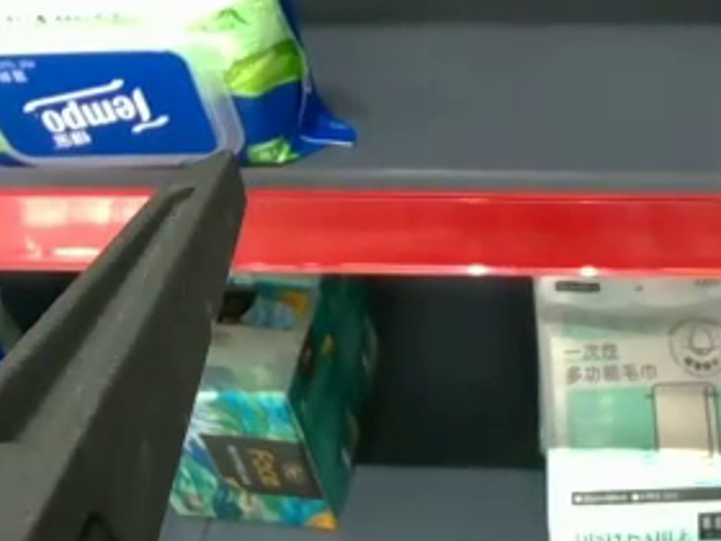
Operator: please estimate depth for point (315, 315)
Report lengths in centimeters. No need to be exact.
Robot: 60 centimeters
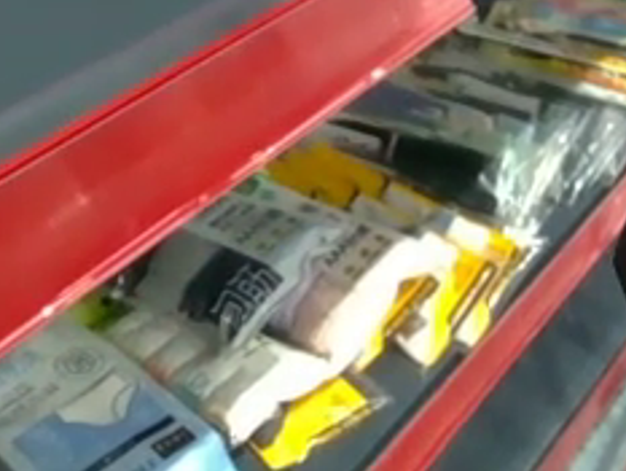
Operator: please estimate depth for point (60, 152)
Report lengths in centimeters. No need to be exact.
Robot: 21 centimeters
